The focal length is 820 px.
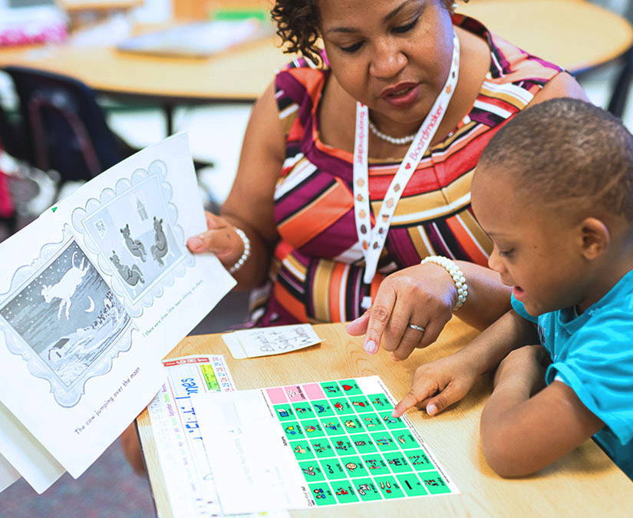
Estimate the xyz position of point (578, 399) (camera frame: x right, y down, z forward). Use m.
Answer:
(0.33, 0.18, 1.02)

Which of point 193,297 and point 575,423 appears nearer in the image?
point 575,423

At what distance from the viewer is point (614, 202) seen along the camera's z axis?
99 cm

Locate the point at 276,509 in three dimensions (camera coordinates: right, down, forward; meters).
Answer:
(-0.05, 0.30, 0.98)

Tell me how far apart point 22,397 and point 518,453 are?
627mm

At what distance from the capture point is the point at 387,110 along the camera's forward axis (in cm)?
158

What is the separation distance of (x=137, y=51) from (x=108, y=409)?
8.13ft

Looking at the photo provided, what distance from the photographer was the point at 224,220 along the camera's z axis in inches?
66.8

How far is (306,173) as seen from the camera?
1.74 m

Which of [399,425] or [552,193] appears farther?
[399,425]

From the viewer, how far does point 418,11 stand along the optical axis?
4.74ft

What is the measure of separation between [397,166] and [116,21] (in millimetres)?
2865

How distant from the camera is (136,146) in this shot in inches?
144

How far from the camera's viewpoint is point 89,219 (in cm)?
117

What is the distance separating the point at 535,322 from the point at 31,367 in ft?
2.57

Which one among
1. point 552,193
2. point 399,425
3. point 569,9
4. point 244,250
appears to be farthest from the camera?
point 569,9

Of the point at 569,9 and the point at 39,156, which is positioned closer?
the point at 39,156

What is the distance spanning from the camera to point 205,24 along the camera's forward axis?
3.83 m

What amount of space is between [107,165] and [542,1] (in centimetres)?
248

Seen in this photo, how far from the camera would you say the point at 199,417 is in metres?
1.17

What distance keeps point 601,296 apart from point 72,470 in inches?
28.8

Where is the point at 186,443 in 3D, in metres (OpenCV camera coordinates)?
(-0.18, 0.25, 1.11)

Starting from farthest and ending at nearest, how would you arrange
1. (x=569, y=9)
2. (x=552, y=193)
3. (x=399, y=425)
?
(x=569, y=9)
(x=399, y=425)
(x=552, y=193)
